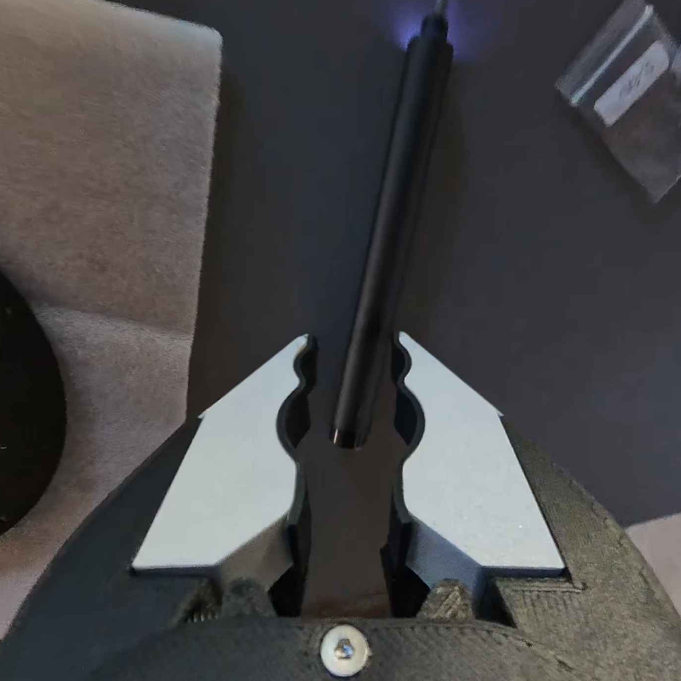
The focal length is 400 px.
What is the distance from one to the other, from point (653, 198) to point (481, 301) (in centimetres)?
8.0

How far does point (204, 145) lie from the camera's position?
157mm

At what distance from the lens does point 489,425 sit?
89 mm

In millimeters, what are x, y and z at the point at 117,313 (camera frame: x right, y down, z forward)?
(-91, -10, 168)

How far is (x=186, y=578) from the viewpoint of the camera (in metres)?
0.06

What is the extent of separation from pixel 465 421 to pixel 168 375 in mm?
132

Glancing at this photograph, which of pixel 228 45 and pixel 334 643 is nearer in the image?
pixel 334 643

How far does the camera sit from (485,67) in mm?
156

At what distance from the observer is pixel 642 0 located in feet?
0.50

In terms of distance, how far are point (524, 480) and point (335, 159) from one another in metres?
0.14

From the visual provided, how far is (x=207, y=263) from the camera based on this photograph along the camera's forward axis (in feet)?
0.55

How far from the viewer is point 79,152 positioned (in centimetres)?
15.6

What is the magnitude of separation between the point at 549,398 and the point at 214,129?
0.18 m

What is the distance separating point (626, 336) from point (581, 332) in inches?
0.86

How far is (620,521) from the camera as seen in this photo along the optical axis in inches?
7.69

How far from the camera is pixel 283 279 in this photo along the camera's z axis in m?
0.17

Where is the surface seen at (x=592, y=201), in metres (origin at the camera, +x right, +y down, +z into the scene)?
(0.105, -0.056, 0.165)

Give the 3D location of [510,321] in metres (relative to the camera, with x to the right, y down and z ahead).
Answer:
(0.075, -0.007, 0.174)

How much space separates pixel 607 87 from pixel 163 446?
0.649 ft
